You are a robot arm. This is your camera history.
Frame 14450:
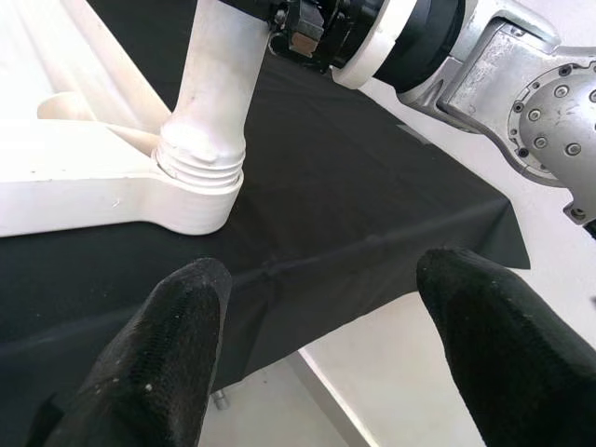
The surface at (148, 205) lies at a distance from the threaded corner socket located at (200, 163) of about 0.047 meters.
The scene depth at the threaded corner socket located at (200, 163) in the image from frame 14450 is 0.235 meters.
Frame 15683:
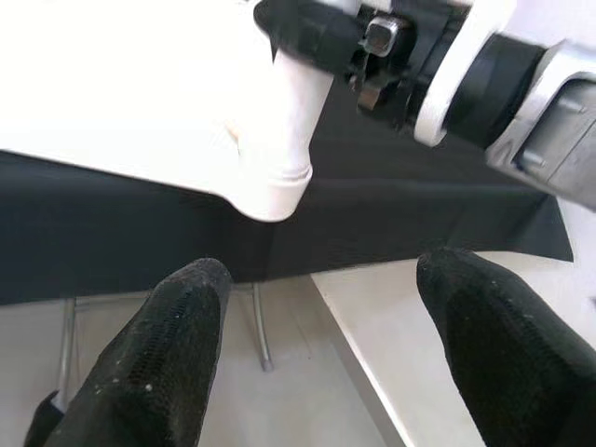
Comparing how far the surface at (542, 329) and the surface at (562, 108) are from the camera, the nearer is the surface at (542, 329).
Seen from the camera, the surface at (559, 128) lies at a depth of 0.142 meters.
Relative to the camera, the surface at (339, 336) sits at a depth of 0.948 meters.
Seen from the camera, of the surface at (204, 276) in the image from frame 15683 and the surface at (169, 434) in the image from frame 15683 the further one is the surface at (204, 276) in the image from frame 15683.
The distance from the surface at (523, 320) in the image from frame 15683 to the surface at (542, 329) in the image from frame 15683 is 0.003 meters.
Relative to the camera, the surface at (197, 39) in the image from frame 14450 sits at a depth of 0.204 meters.
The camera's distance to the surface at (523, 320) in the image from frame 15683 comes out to 0.065 meters.
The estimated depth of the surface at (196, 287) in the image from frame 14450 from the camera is 0.081 meters.
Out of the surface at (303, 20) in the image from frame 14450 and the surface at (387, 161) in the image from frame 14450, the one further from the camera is the surface at (387, 161) in the image from frame 14450.
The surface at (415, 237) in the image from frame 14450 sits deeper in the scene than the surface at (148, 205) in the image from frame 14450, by 0.142 meters.
